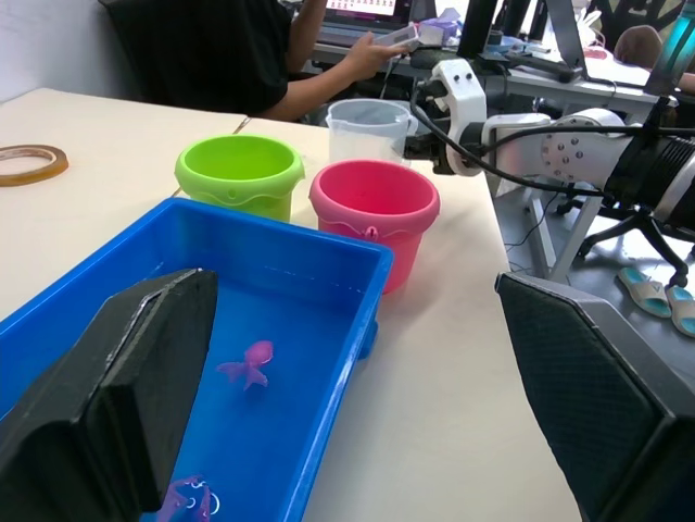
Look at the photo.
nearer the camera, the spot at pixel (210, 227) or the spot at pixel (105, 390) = The spot at pixel (105, 390)
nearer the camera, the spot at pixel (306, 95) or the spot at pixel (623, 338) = The spot at pixel (623, 338)
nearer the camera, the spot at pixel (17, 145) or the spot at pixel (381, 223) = The spot at pixel (381, 223)
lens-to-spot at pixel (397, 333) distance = 365 mm
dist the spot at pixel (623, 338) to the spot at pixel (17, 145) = 773 mm
